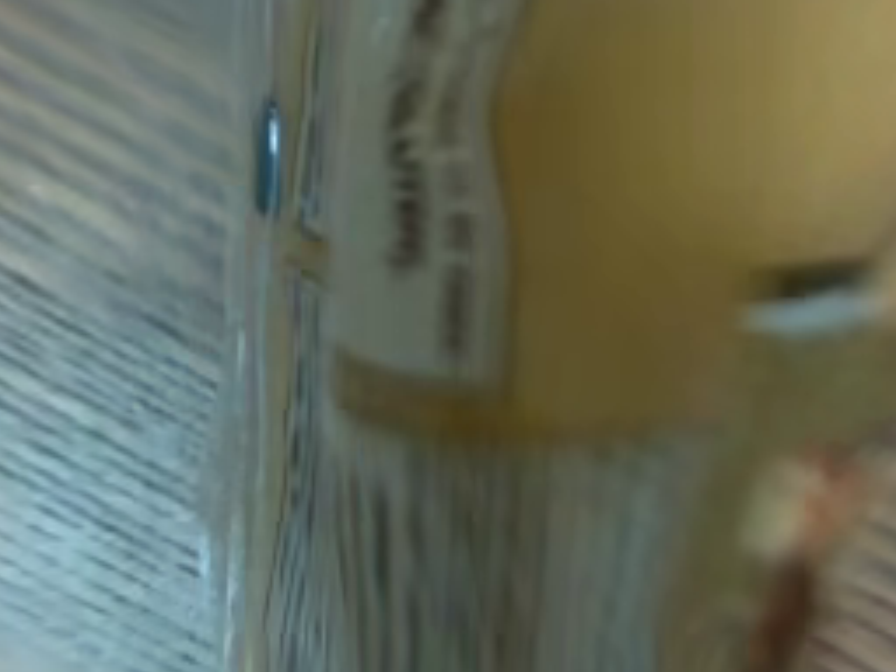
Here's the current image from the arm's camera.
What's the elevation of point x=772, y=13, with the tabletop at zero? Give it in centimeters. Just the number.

0.0

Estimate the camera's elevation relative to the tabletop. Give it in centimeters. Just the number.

12.1

